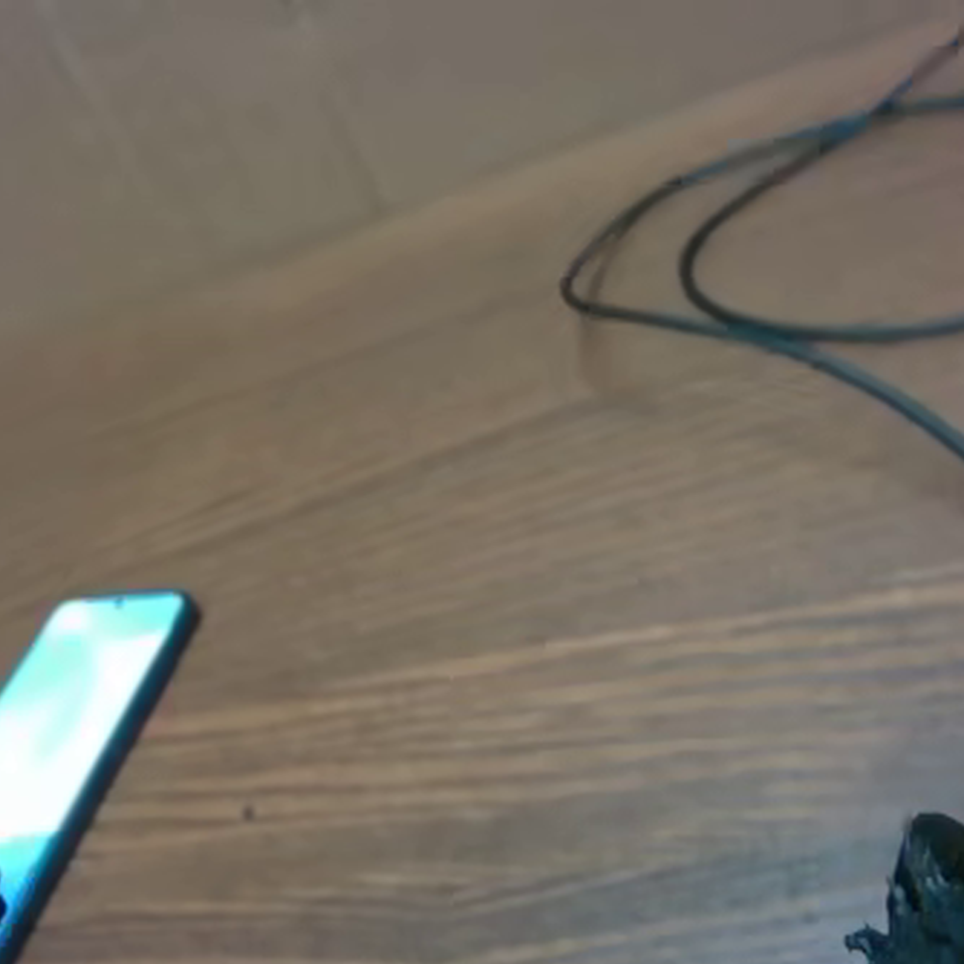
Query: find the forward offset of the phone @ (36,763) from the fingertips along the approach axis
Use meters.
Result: 0.186m
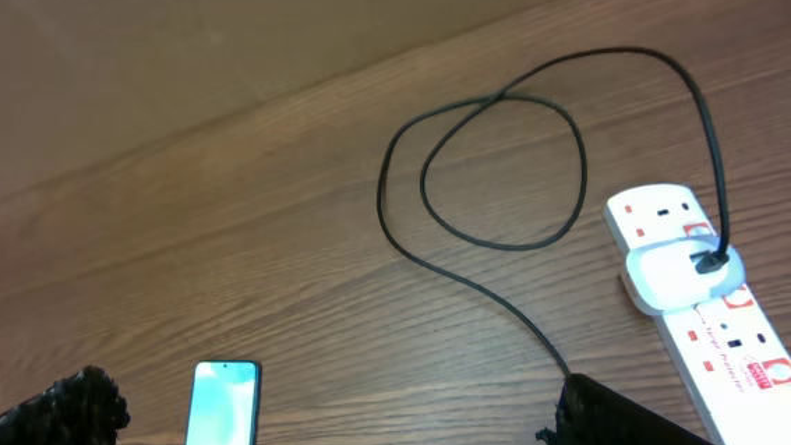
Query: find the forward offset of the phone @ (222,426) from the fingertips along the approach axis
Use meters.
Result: 0.249m
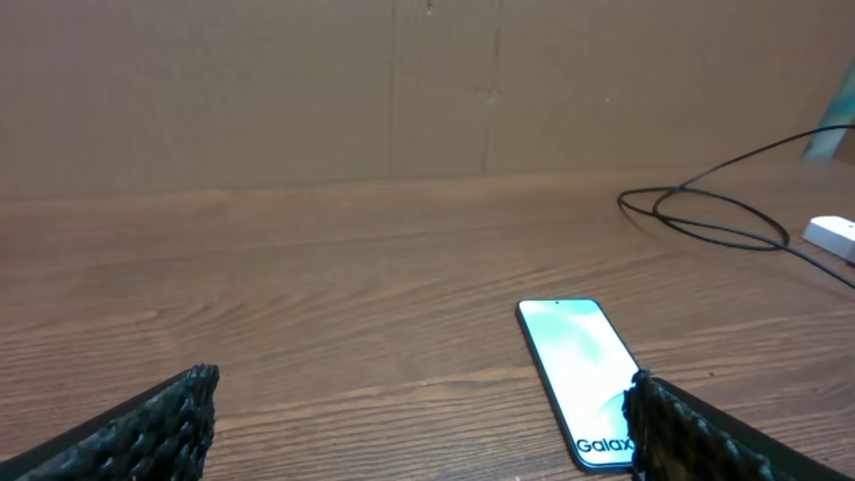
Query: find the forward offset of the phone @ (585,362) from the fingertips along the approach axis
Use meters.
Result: 0.182m
